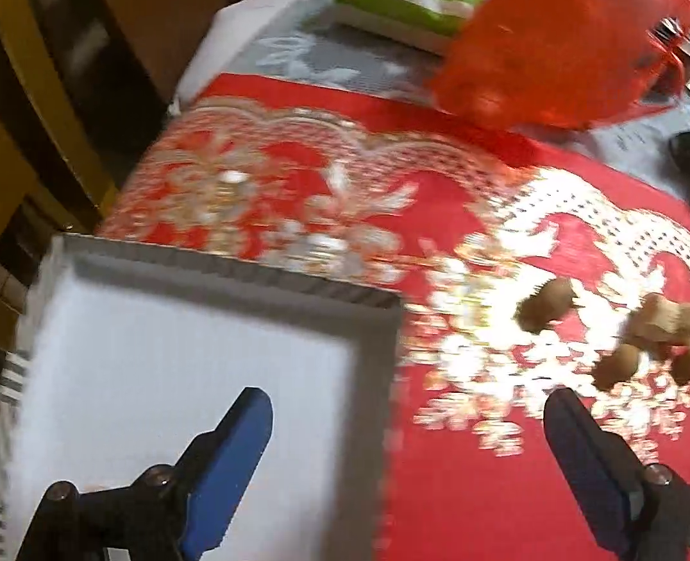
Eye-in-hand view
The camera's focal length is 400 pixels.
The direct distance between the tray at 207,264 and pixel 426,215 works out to 14.3 centimeters.
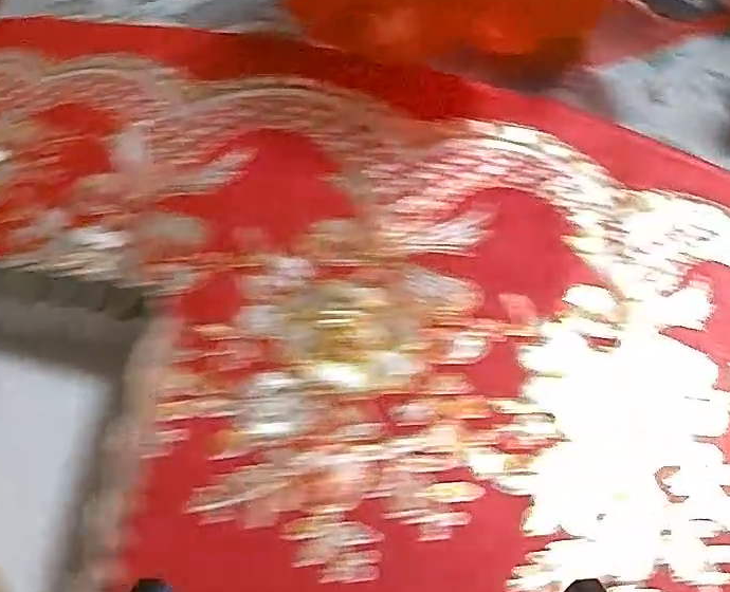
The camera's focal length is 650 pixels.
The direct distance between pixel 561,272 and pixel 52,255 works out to 20.8 centimeters.
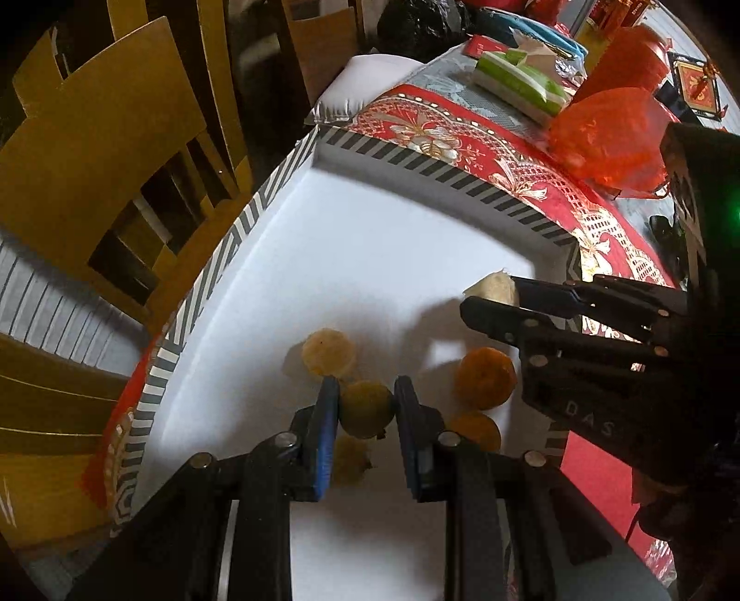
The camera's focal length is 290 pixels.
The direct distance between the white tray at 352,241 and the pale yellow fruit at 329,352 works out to 8.1 centimeters.
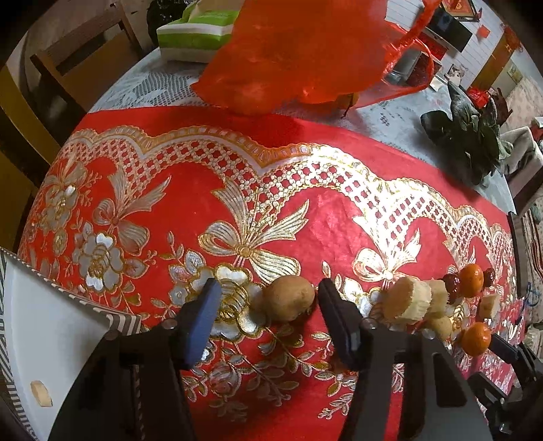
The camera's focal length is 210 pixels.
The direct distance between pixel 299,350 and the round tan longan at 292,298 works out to 4.4 centimeters.
